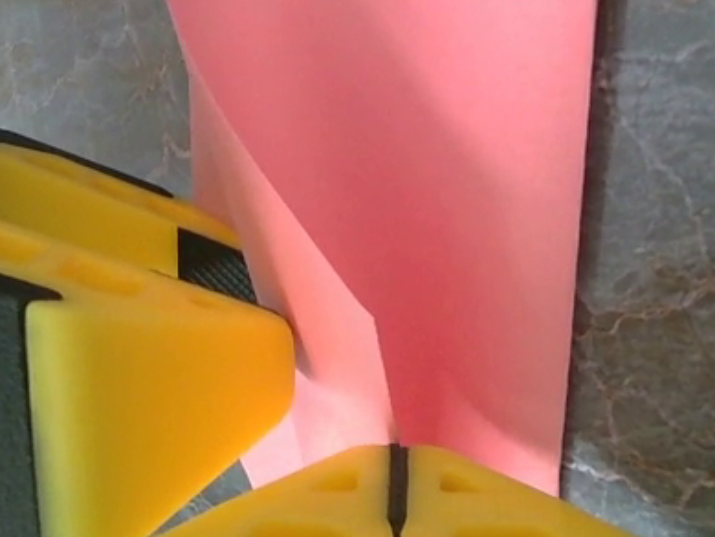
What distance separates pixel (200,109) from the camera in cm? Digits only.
14.7

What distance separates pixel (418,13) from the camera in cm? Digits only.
10.1

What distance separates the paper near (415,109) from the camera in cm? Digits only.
10.5

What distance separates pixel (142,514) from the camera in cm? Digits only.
9.0

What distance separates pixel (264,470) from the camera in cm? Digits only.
14.8

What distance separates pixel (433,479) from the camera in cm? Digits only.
8.2

